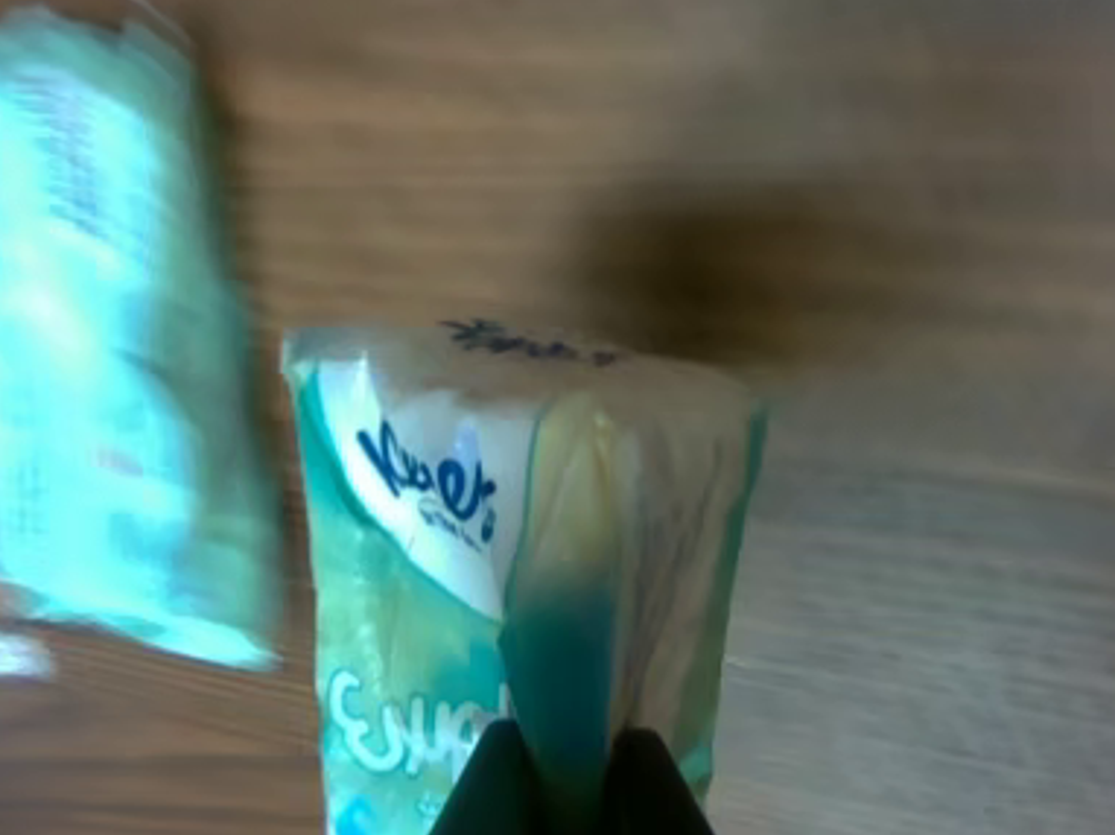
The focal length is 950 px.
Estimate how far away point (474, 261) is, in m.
0.174
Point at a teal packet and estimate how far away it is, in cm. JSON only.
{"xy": [68, 313], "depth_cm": 18.0}
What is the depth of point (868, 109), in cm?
14.3
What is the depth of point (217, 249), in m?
0.182
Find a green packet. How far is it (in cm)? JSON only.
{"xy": [529, 462], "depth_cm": 8.6}
